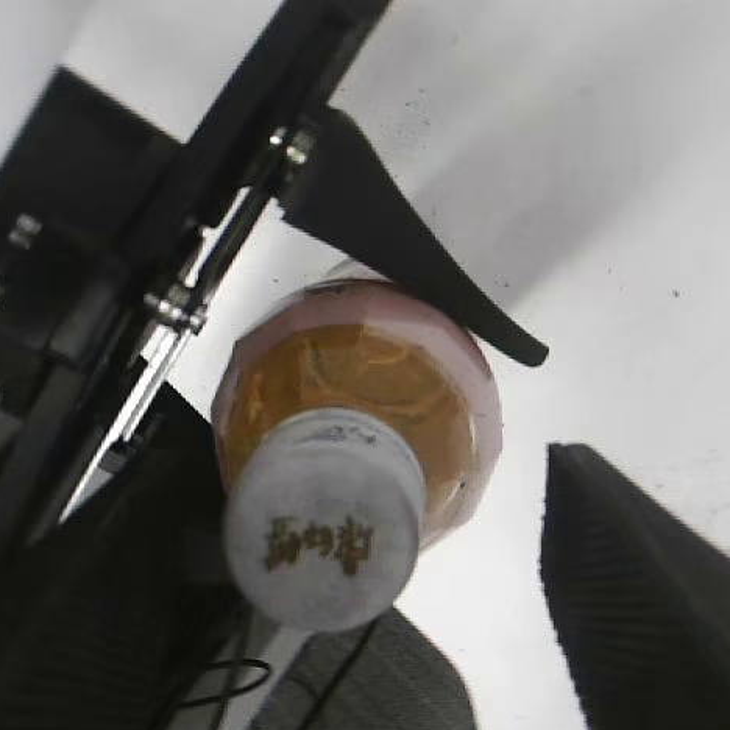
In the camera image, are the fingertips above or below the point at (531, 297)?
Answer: below
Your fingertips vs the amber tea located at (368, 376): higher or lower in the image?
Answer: lower
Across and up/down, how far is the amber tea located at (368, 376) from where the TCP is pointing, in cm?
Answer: 0.1 cm to the right, 0.9 cm up
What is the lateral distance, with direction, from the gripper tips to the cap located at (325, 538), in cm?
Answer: 0.6 cm to the left
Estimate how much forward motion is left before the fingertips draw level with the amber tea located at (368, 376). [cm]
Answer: 2.8 cm
